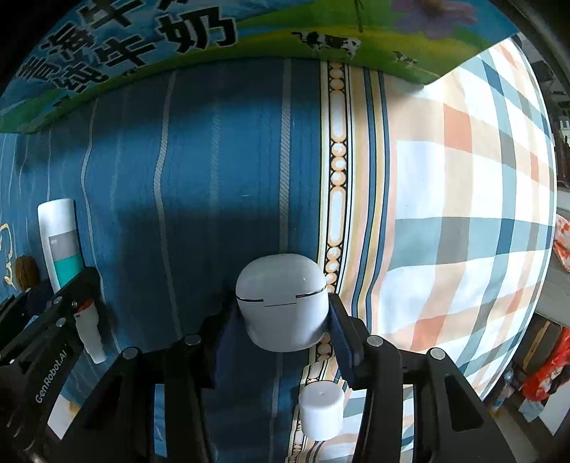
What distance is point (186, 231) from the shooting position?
4.21 inches

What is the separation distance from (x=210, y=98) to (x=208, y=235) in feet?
0.231

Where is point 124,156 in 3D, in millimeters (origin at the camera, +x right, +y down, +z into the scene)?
(-89, -45, 94)

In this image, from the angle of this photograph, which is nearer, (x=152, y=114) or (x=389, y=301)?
(x=152, y=114)

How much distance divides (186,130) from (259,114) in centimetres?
3.7

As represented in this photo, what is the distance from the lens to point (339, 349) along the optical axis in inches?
3.22

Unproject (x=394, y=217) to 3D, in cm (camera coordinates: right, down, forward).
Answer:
(6.0, -1.1, 11.2)

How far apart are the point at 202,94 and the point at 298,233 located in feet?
0.285

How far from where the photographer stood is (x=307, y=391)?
124 millimetres

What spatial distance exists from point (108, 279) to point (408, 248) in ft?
0.627

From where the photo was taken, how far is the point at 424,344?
0.140 meters

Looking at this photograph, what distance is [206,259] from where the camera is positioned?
11.1 cm

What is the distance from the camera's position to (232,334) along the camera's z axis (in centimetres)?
9.0

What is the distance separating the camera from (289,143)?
9.9 cm

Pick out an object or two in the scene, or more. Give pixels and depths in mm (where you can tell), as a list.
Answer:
- small white cap (321, 409)
- milk carton box (249, 25)
- white earbud case (283, 303): 94 mm

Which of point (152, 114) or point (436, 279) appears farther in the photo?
point (436, 279)

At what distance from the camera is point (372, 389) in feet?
0.164

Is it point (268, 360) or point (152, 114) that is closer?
point (152, 114)
